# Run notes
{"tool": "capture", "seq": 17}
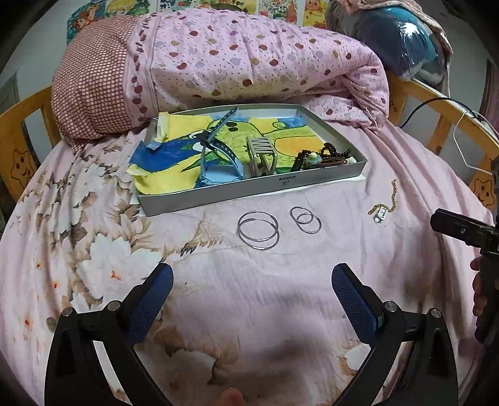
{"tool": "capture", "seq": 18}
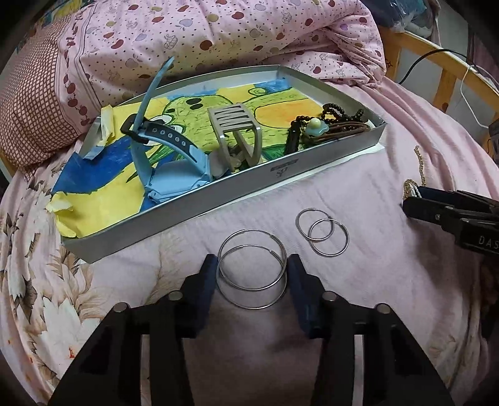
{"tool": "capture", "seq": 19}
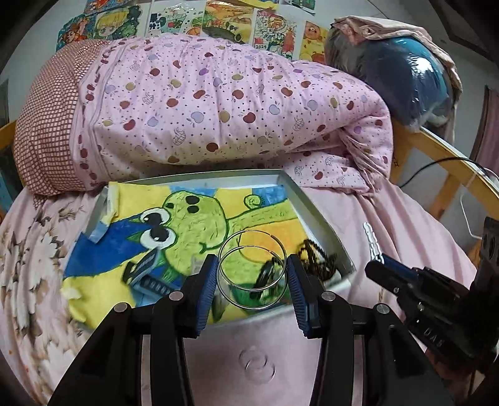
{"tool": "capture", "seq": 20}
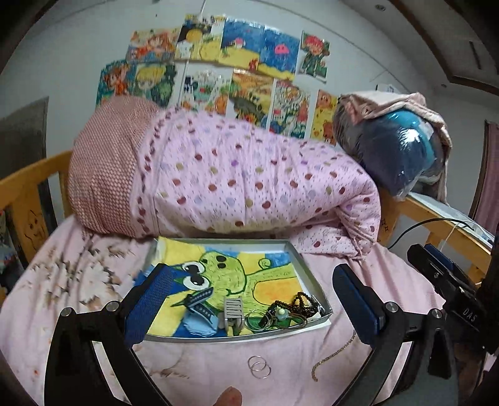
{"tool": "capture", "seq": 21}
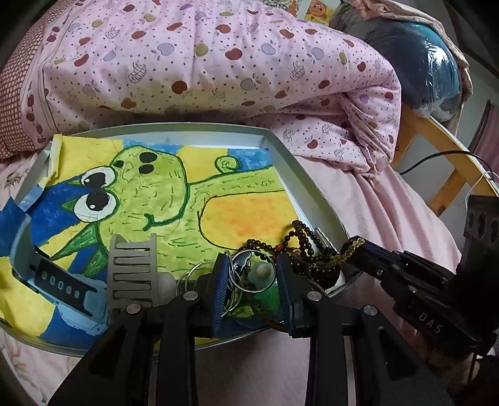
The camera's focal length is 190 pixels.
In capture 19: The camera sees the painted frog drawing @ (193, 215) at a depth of 12in.
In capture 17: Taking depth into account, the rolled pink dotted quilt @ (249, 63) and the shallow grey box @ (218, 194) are 12in apart.
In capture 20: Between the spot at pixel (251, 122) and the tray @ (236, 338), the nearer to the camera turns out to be the tray @ (236, 338).
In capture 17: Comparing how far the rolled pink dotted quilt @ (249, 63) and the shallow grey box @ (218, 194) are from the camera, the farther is the rolled pink dotted quilt.
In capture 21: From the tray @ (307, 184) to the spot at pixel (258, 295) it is 6in.
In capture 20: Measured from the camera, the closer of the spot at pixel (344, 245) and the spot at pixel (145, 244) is the spot at pixel (145, 244).
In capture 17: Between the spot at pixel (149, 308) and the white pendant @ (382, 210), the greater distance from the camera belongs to the white pendant @ (382, 210).
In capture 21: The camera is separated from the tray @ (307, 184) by 9in.
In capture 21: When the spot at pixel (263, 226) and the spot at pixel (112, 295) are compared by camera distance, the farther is the spot at pixel (263, 226).
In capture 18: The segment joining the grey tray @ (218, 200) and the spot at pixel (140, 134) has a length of 3in.
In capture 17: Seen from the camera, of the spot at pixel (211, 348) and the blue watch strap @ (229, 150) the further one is the blue watch strap @ (229, 150).
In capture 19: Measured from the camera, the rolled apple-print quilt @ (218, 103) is 10in away.
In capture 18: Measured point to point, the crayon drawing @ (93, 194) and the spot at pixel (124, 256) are 4in apart.
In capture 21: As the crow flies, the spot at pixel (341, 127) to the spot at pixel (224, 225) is 13in.
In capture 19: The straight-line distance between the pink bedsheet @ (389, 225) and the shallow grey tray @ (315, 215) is 7in.
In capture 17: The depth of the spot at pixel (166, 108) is 13in.
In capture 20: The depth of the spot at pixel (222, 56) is 33in.
